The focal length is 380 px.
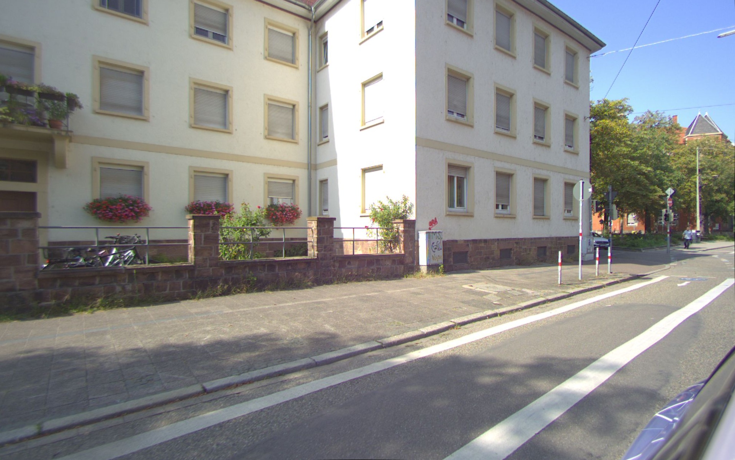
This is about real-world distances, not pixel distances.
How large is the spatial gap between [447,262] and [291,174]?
23.8ft

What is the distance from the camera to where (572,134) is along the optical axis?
17782 mm

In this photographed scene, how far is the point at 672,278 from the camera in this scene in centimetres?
1224

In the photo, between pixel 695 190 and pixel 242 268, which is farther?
pixel 695 190

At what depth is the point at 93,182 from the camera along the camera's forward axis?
37.9 ft

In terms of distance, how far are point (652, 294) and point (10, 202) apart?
16.9m

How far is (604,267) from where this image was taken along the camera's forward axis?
14285mm

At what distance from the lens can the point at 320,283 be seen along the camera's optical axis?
9.32 metres

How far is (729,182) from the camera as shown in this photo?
4899 centimetres

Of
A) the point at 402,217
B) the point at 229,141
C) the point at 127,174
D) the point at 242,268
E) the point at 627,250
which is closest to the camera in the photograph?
the point at 242,268

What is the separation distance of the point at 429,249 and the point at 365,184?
3.72m

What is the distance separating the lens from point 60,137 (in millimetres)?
10467

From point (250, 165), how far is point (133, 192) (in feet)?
13.2

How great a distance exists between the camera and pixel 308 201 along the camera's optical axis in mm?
15980

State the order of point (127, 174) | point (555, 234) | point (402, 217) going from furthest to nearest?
point (555, 234)
point (127, 174)
point (402, 217)

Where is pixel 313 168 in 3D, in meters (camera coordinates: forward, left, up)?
(16.18, 2.10, 2.35)

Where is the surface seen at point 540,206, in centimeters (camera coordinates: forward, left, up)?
(1612, -756, 80)

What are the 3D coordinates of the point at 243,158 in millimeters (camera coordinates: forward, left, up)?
(14363, 4498, 2421)

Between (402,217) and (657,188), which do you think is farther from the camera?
(657,188)

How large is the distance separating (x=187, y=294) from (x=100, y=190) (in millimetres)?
6778

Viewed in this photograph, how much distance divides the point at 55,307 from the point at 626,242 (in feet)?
121

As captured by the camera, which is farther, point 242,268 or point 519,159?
point 519,159

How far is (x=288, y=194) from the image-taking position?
15.6 metres
